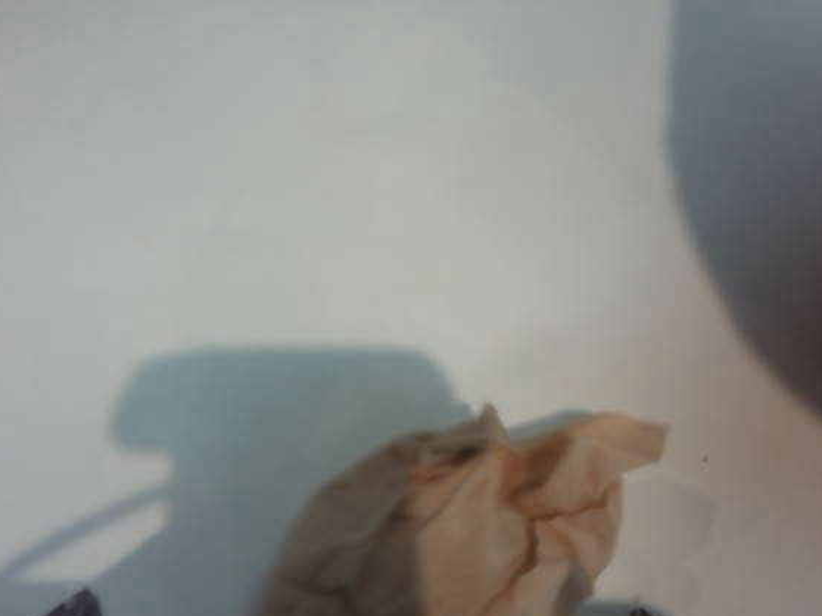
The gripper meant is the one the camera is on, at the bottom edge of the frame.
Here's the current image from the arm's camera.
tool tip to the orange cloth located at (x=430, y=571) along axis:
0.020 m
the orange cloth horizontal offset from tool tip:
right 0.010 m
